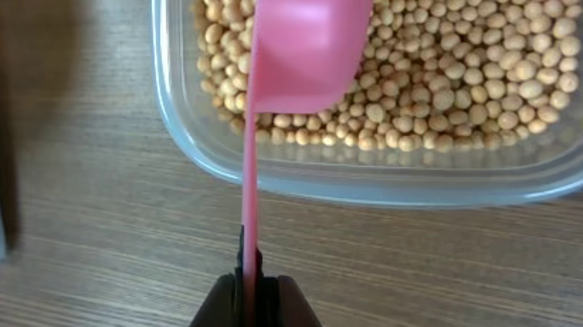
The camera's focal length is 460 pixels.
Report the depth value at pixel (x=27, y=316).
approximately 12.0 in
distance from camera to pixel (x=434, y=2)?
approximately 7.0 in
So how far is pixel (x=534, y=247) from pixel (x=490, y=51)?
approximately 3.7 in
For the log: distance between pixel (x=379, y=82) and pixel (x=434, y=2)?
approximately 1.5 in
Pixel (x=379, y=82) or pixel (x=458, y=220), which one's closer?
pixel (x=379, y=82)
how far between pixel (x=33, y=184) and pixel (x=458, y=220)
approximately 9.9 in
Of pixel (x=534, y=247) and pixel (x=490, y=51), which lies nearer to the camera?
pixel (x=490, y=51)
